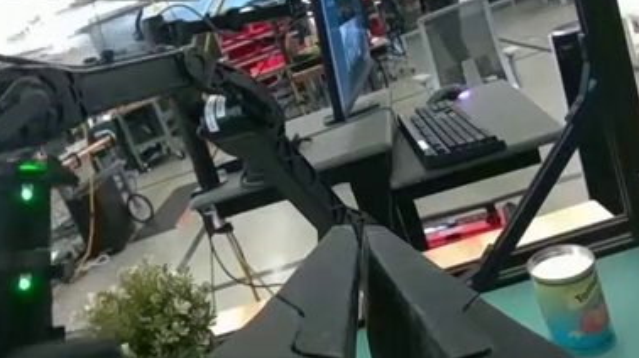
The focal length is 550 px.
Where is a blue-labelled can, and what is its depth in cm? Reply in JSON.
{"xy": [562, 265], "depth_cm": 57.8}
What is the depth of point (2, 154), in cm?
35.7
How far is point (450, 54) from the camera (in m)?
3.603
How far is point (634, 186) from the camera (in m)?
0.692
